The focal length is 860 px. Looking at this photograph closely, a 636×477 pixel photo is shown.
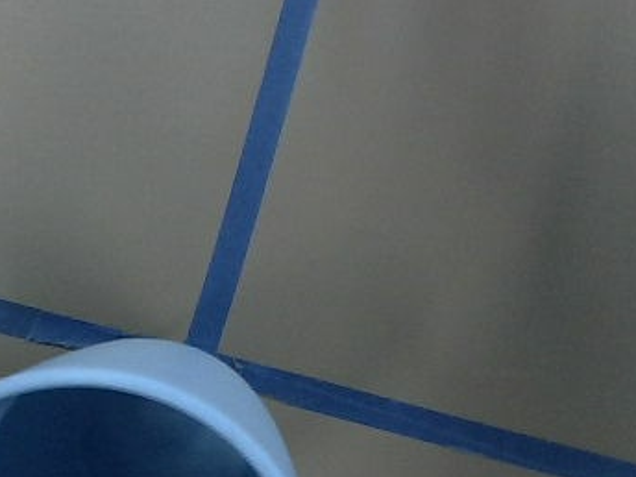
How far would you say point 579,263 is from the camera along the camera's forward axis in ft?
0.93

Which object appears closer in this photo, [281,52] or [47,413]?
[47,413]

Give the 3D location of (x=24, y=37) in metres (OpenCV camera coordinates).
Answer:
(-0.088, -0.061, 0.253)

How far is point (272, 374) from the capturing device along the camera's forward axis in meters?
0.26

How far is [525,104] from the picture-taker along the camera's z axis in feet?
0.93

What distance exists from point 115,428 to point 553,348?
139mm

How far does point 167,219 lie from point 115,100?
0.129 ft

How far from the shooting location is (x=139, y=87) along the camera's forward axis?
25.8 cm

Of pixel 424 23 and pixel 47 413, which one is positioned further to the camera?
pixel 424 23

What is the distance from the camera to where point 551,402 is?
278 millimetres

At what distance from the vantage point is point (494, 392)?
275mm

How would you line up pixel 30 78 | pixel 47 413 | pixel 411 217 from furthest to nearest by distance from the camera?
pixel 411 217 → pixel 30 78 → pixel 47 413

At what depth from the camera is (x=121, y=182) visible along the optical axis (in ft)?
0.84

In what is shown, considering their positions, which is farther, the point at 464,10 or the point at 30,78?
the point at 464,10

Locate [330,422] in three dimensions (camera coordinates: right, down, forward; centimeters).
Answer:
(0.4, 5.7, 26.5)

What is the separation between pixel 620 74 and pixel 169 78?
146 mm

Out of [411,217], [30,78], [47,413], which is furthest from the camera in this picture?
[411,217]

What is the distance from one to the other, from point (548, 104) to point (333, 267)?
0.09 m

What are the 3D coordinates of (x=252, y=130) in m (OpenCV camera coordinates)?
(-0.020, -0.033, 0.265)

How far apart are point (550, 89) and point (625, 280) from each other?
0.07m

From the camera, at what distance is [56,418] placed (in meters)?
0.23

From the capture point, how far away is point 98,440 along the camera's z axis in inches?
9.40

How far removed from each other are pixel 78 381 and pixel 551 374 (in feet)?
0.57
